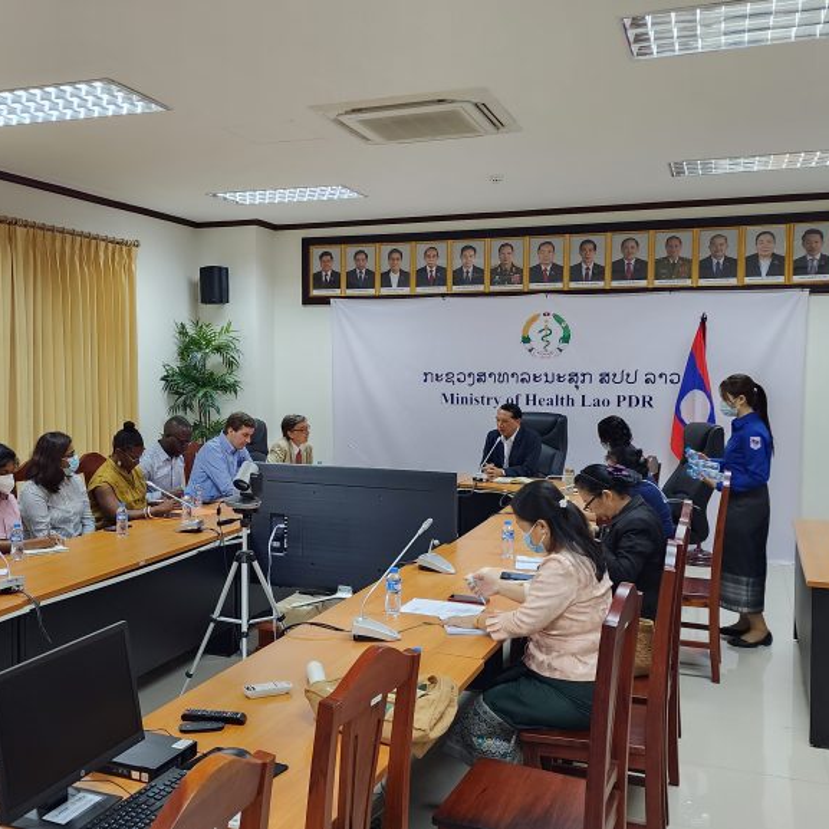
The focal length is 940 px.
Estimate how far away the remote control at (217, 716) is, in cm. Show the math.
Edges: (181, 713), (247, 719)
True span across the view ≈ 16.0 cm
Span in pixels = √((247 − 181)² + (719 − 713)²) = 66 px
Distance from the camera = focal length × true span / span in pixels = 940 × 16.0 / 66 = 227.9 cm
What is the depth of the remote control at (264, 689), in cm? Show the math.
Edges: (243, 691), (292, 687)
True span across the view ≈ 12.8 cm
Span in pixels = √((292 − 243)² + (691 − 687)²) = 49 px
Distance from the camera = focal length × true span / span in pixels = 940 × 12.8 / 49 = 245.6 cm
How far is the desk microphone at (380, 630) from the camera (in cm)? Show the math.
Edges: (425, 519), (389, 641)
True span across the view ≈ 40.7 cm
Span in pixels = √((425 − 389)² + (641 − 519)²) = 127 px
Distance from the camera = focal length × true span / span in pixels = 940 × 40.7 / 127 = 301.2 cm
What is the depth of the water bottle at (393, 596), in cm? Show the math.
Edges: (393, 568), (393, 618)
True span across the view ≈ 17.6 cm
Span in pixels = 618 − 568 = 50 px
Distance from the camera = focal length × true span / span in pixels = 940 × 17.6 / 50 = 330.9 cm
